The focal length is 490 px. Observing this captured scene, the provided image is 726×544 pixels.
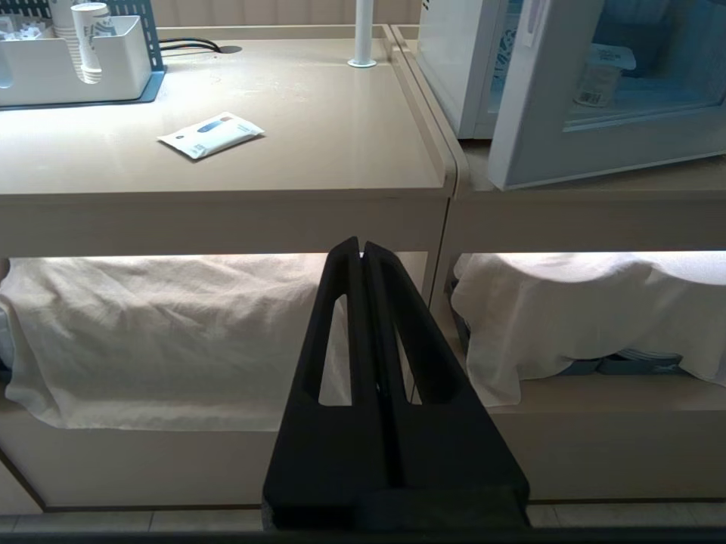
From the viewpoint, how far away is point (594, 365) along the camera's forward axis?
3.372 feet

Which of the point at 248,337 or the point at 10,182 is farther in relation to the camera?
the point at 248,337

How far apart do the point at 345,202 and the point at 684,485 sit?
113.7cm

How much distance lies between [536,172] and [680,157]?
0.22 meters

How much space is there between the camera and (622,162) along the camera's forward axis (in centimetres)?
65.5

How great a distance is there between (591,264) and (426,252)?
39.2 centimetres

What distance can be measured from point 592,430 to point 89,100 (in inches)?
44.20

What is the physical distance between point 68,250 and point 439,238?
1.629 ft

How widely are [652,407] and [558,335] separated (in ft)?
0.82

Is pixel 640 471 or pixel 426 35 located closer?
pixel 426 35

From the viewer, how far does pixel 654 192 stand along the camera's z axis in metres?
0.63

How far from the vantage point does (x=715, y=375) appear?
102.1 cm

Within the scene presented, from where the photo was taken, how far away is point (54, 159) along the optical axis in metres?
0.63

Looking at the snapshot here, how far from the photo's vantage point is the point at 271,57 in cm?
99.4

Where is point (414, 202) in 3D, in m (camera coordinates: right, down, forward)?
(0.062, -0.088, 0.618)

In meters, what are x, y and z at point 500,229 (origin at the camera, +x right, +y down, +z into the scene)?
(0.176, -0.056, 0.654)

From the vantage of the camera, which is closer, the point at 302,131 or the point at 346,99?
the point at 302,131

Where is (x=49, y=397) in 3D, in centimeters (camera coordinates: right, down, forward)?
(-60.5, 24.3, 87.8)

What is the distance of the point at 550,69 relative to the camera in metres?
0.53

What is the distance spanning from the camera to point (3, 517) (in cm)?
107.1

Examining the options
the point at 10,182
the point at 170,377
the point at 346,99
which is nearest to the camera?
the point at 10,182

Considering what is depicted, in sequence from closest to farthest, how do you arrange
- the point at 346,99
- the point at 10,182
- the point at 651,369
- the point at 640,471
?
the point at 10,182, the point at 346,99, the point at 651,369, the point at 640,471

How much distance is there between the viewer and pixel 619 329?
0.95 m
